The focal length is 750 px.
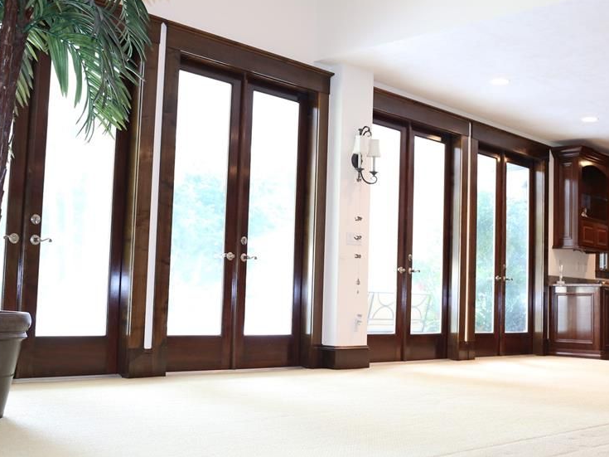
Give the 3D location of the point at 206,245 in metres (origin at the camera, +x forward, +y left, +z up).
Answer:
(5.63, 0.73, -0.13)

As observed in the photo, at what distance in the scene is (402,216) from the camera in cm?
713

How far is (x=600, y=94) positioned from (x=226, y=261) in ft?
12.6

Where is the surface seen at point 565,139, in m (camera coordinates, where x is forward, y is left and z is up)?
(8.88, -3.11, 1.06)

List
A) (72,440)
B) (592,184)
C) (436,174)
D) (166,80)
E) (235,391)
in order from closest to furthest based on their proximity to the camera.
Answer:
1. (72,440)
2. (235,391)
3. (166,80)
4. (436,174)
5. (592,184)

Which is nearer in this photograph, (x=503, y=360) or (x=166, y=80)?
(x=166, y=80)

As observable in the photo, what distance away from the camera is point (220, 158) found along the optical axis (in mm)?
5740

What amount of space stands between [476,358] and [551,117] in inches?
104

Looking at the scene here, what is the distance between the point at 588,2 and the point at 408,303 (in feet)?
10.9

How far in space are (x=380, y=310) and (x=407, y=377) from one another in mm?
1408

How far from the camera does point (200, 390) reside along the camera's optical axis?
447 centimetres

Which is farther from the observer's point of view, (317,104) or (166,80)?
(317,104)

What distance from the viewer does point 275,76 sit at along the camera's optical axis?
19.8ft

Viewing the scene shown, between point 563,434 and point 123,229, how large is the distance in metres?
3.14

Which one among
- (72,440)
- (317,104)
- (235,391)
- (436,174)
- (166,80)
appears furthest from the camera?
(436,174)

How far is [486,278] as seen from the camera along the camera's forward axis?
8.07 meters

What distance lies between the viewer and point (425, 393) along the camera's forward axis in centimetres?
467

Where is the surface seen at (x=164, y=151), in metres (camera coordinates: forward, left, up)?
(5.24, 0.97, 0.53)

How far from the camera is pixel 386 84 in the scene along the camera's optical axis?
22.7 ft

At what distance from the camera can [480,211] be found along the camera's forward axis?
8.05m

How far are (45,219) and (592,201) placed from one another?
7.08 meters

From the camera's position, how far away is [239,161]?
5.83m

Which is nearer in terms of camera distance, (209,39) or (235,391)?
(235,391)
